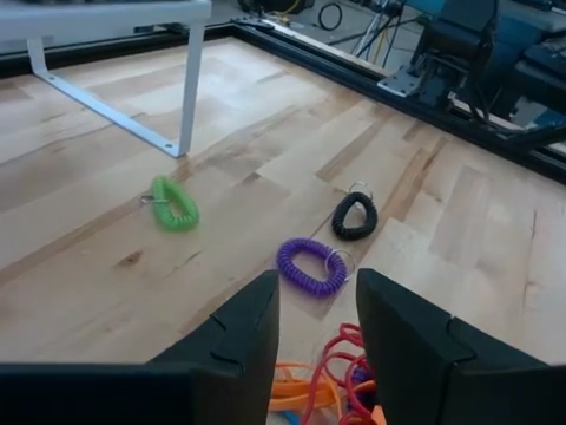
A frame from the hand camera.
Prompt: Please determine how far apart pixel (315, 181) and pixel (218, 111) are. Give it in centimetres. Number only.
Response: 15.5

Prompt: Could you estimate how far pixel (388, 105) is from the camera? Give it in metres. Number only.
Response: 0.601

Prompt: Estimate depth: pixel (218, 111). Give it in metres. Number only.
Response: 0.454

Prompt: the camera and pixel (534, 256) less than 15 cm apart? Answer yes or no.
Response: no

